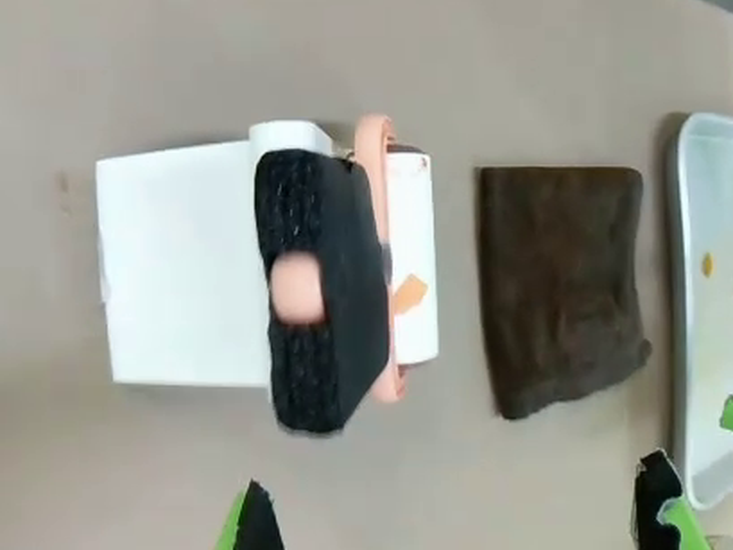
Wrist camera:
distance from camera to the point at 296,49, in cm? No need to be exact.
34 cm.
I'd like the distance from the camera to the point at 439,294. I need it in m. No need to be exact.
0.39 m.
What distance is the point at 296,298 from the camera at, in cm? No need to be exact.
18 cm.
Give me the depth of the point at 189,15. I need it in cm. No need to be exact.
30 cm.
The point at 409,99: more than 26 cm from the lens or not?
Yes.
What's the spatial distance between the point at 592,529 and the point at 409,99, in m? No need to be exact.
0.37 m.
